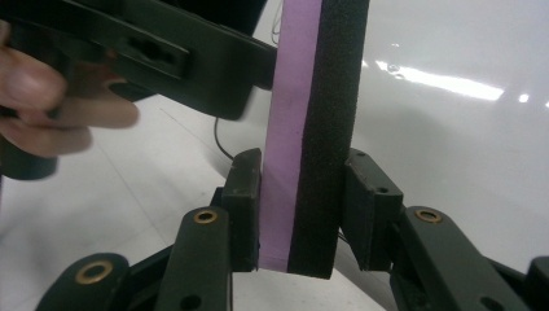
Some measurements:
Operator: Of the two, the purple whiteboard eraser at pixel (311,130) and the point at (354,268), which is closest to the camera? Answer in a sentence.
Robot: Depth-wise, of the purple whiteboard eraser at pixel (311,130) and the point at (354,268), the nearer is the purple whiteboard eraser at pixel (311,130).
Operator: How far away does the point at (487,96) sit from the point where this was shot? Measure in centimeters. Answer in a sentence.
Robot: Looking through the camera, the point at (487,96) is about 14.6 cm away.
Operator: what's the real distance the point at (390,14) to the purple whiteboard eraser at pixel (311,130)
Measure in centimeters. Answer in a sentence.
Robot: The point at (390,14) and the purple whiteboard eraser at pixel (311,130) sit about 14.5 cm from each other.
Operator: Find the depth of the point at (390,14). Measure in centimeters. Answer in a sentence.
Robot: Seen from the camera, the point at (390,14) lies at a depth of 18.7 cm.
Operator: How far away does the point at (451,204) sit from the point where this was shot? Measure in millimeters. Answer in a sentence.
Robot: The depth of the point at (451,204) is 148 mm.
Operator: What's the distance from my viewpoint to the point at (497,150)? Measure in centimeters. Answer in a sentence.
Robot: The distance between the lens and the point at (497,150) is 14.0 cm.
